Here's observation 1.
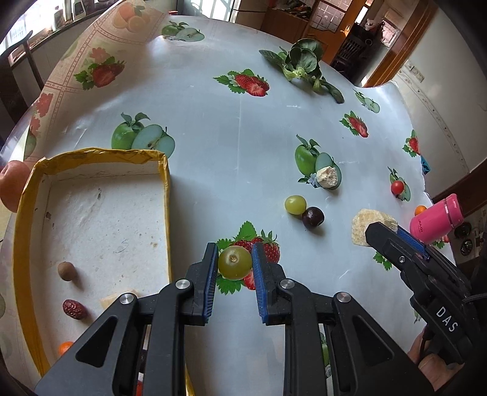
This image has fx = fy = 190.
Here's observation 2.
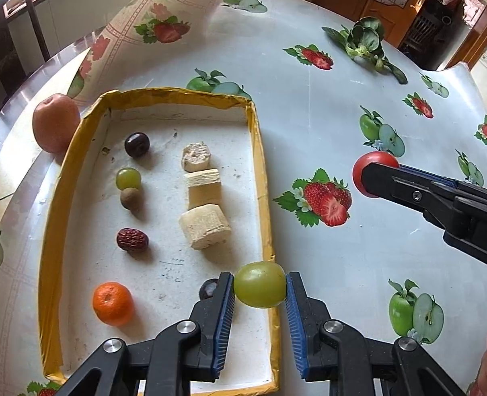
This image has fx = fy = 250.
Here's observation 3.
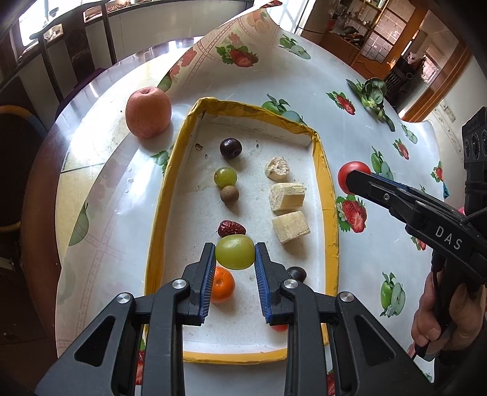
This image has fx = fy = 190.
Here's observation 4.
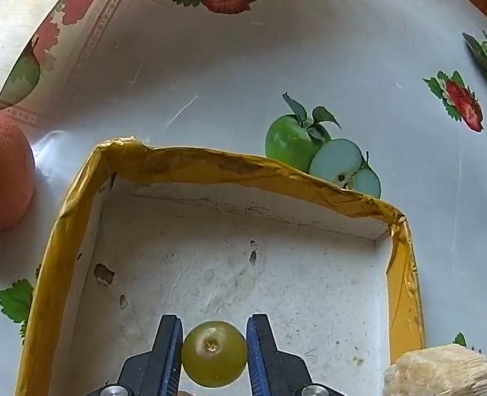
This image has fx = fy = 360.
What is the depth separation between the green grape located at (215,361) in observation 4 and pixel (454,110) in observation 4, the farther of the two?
It's 7.4 in farther away.

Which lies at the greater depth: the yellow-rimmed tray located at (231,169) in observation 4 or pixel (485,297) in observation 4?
Pixel (485,297) in observation 4 lies farther out.

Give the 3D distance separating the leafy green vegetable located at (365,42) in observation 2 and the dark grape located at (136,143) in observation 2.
That's roughly 18.8 in.

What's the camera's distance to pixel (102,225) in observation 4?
Looks like 7.4 in.

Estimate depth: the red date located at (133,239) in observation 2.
The depth is 7.7 in.

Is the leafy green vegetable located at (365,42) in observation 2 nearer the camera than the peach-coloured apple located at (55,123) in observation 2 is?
Nope

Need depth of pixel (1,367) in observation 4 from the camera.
About 5.7 in.

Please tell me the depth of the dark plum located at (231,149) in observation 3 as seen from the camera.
Looks like 9.0 in.

